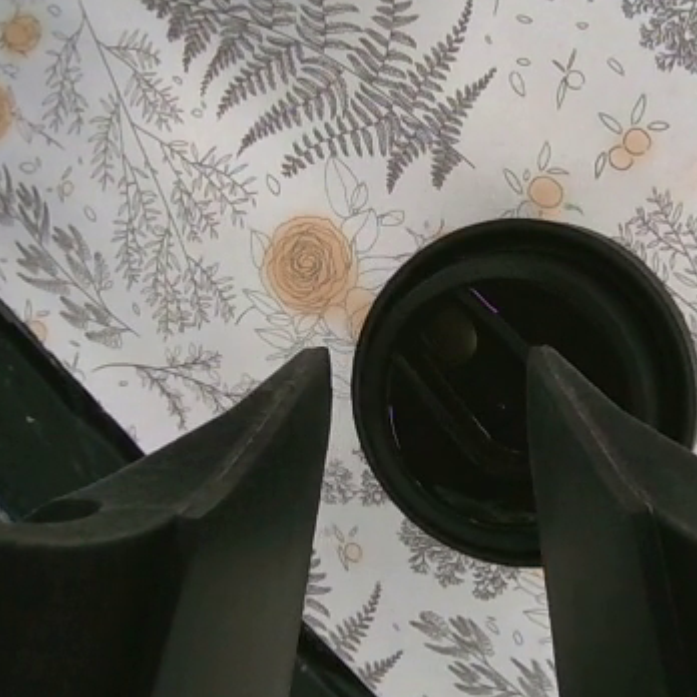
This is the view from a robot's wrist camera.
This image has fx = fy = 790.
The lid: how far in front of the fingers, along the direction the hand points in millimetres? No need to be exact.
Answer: ~18 mm
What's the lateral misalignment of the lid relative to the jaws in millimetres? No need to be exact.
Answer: 11 mm right
